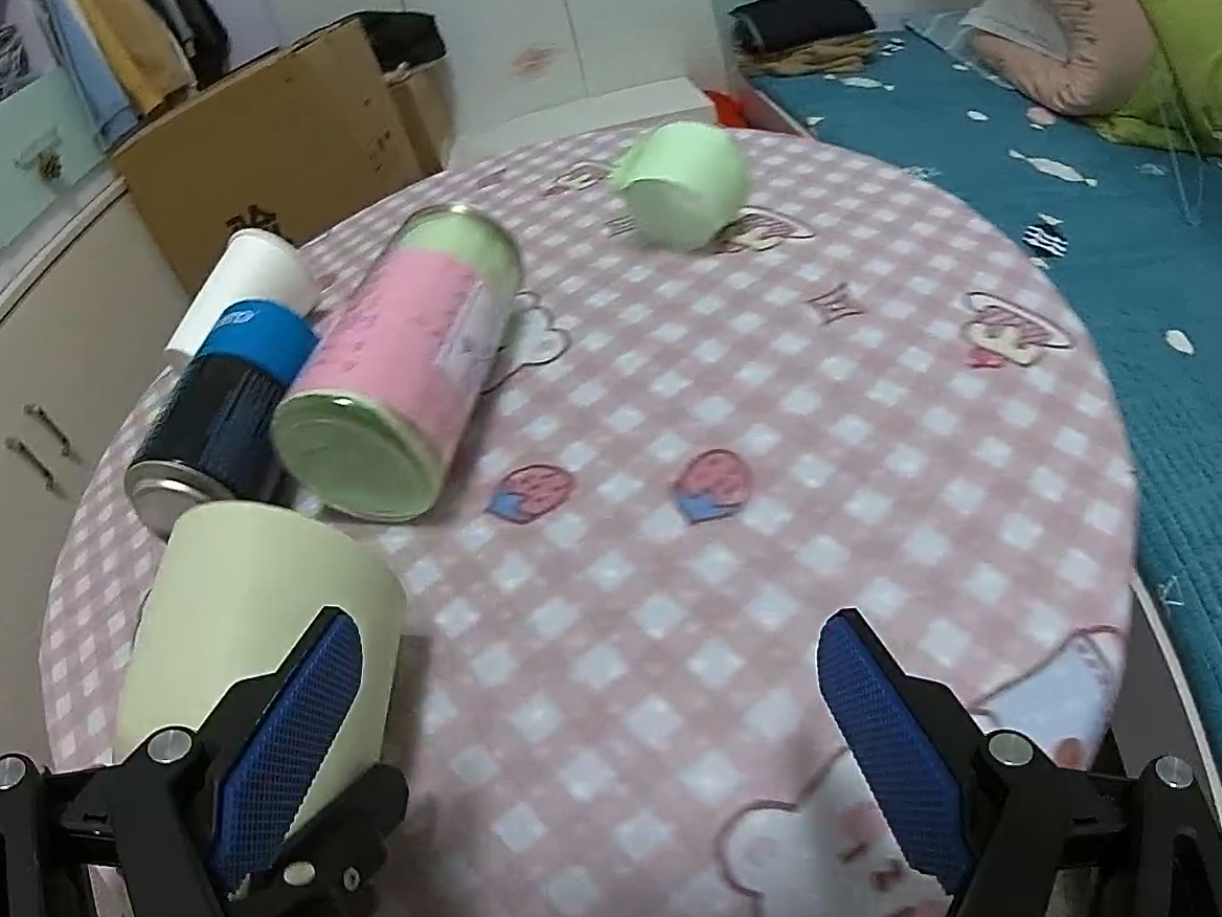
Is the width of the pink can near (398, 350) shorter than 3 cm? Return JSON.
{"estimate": false}
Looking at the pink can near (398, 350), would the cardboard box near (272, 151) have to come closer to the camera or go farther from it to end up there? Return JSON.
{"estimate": "closer"}
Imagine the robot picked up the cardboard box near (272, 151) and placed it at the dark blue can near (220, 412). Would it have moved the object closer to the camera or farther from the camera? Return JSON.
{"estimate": "closer"}
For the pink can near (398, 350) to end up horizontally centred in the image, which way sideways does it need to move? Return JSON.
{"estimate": "right"}
